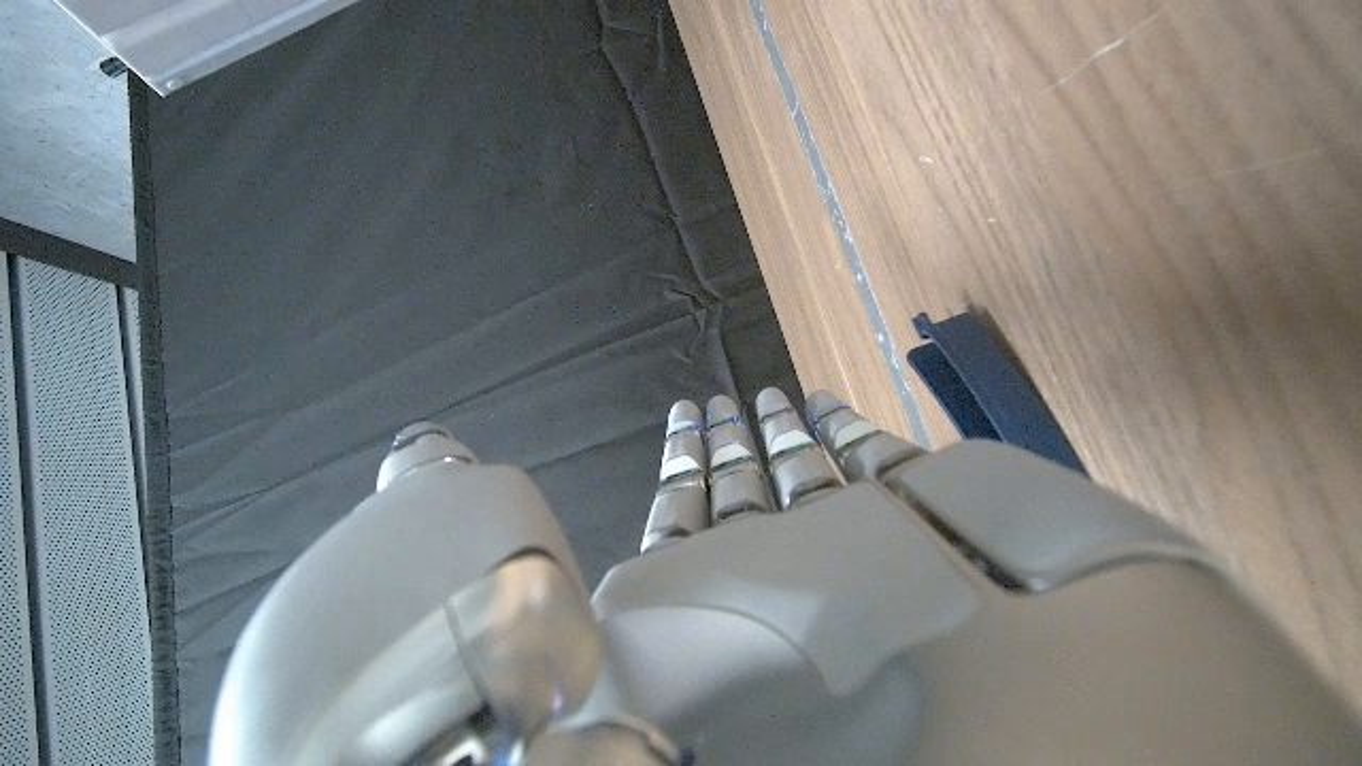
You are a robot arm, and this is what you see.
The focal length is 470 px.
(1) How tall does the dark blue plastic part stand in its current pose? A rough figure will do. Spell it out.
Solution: Twenty-three millimetres
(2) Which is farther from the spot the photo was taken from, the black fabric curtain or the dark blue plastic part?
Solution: The black fabric curtain
